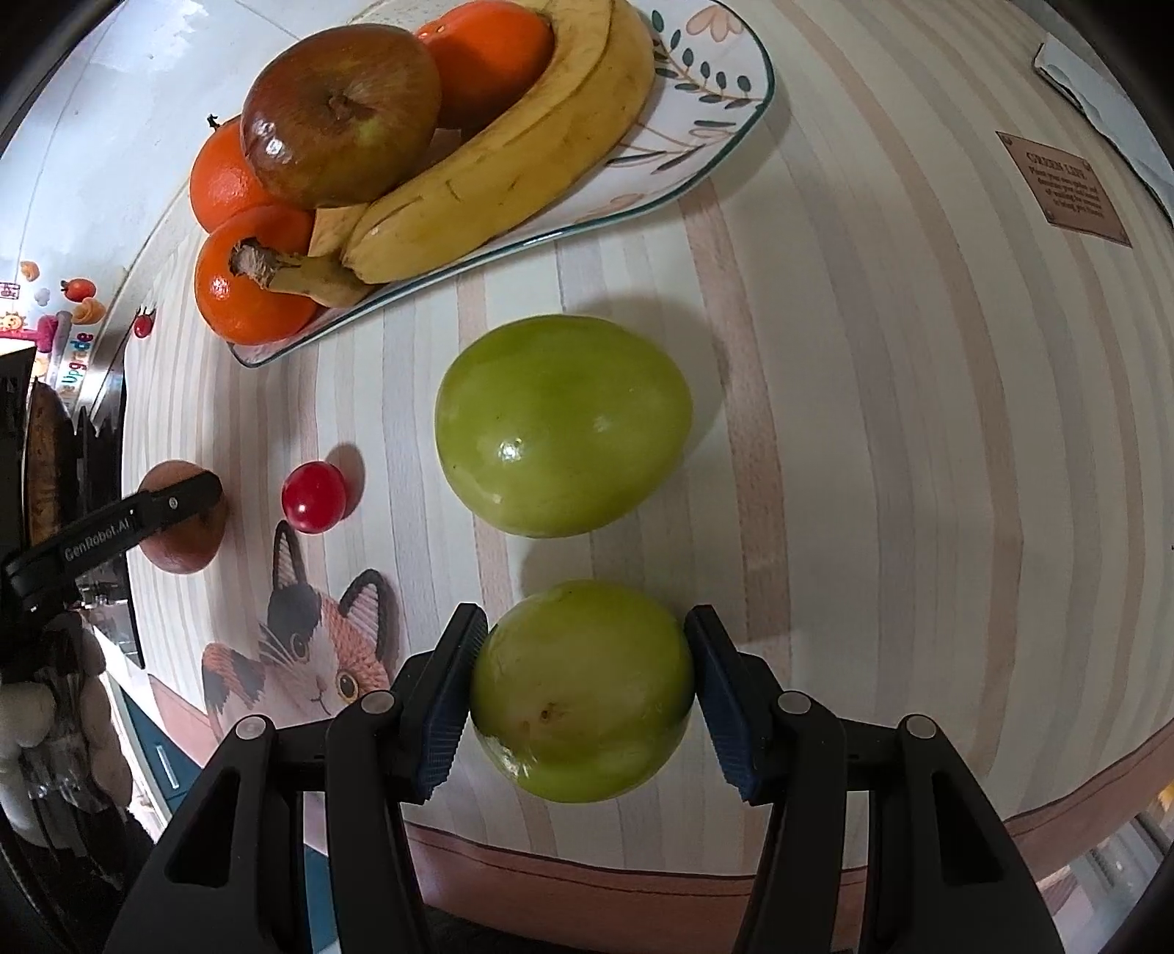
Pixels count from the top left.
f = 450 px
Claim one: the smooth green apple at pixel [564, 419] sits left of the calico cat. Claim two: the smooth green apple sits right of the calico cat. Which claim is true, the first claim or the second claim? Answer in JSON.
Answer:
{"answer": "the second claim"}
Of the two sideways gaps around the calico cat, is the gap to the left border the smaller one? Answer in JSON.
Answer:
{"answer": "yes"}
Suppose an object were set at the exact midpoint of the smooth green apple and the shiny cherry tomato at pixel [315, 488]. Would it show up left of the smooth green apple in the image? Answer in JSON.
Answer:
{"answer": "yes"}
If you wanted to hide one of these under the other, which would go on top, the smooth green apple or the shiny cherry tomato at pixel [315, 488]? Answer in JSON.
Answer:
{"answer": "the smooth green apple"}
If a short strip of tape had to go all the way around its width, which is it more likely to reach around, the smooth green apple or the shiny cherry tomato at pixel [315, 488]? Answer in JSON.
Answer:
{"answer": "the shiny cherry tomato"}
Moving your eyes upward from the bottom of the picture, which do you hit first: the shiny cherry tomato at pixel [315, 488] or the calico cat? Answer in JSON.
Answer:
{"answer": "the calico cat"}
